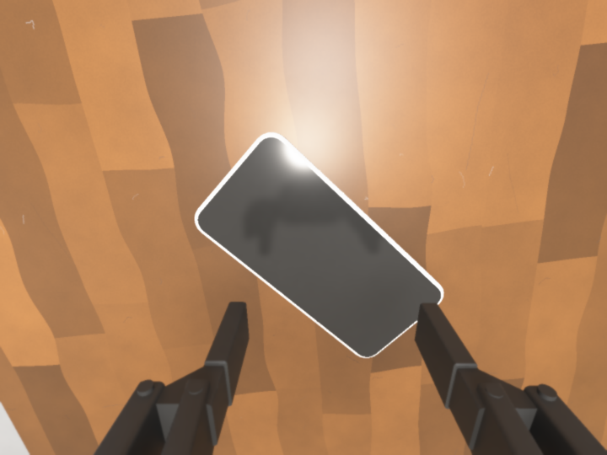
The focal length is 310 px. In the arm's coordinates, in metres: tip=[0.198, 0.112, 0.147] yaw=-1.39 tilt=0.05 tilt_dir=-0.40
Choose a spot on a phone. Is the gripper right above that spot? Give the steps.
Phone: pixel (316, 247)
Spot straight below the gripper: (324, 271)
Offset right in the picture: about -0.004 m
Offset up in the picture: about 0.016 m
Picture right, in the arm's axes = (cos(yaw), sin(yaw)) = (cos(-1.39), sin(-1.39)) = (0.180, -0.984)
Picture up, in the arm's axes = (-sin(yaw), cos(yaw)) = (0.984, 0.180)
Move = offset right * picture right + offset up * picture up = -0.004 * (0.180, -0.984) + 0.016 * (0.984, 0.180) = (0.015, 0.007) m
Target = tip + move = (0.198, 0.112) + (0.015, 0.007) = (0.213, 0.119) m
Length of the move = sqrt(0.015^2 + 0.007^2) = 0.017 m
Lined up (within 0.02 m)? 0.017 < 0.02, so yes
